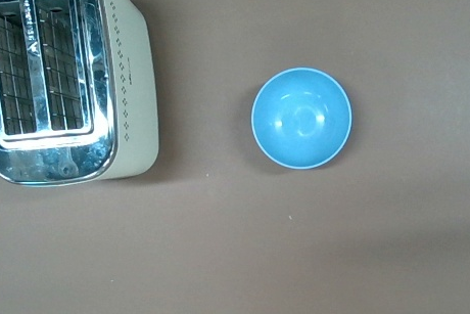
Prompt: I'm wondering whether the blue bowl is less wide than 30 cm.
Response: Yes

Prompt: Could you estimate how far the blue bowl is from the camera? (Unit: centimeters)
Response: Approximately 56.9 cm

